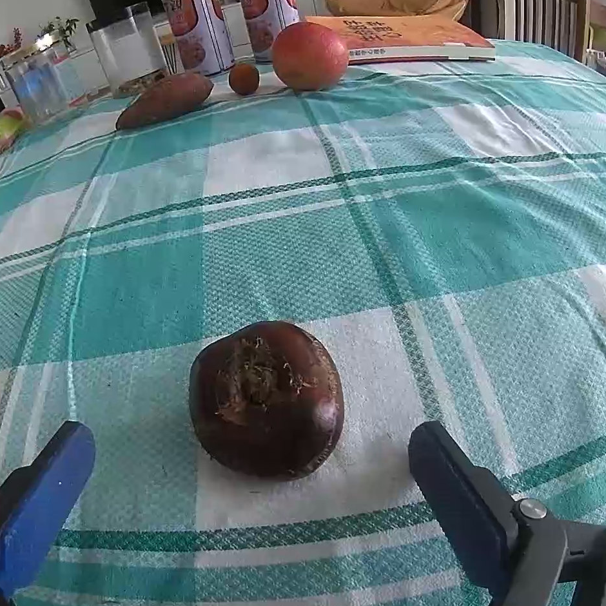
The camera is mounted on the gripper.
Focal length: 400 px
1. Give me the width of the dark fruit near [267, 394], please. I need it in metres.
The breadth of the dark fruit near [267, 394] is about 0.045 m.
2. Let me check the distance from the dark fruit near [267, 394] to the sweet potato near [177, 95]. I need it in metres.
The estimated distance from the sweet potato near [177, 95] to the dark fruit near [267, 394] is 0.308 m.
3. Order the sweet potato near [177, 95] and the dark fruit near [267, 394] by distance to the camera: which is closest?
Looking at the sweet potato near [177, 95] and the dark fruit near [267, 394], what sits nearer the lens is the dark fruit.
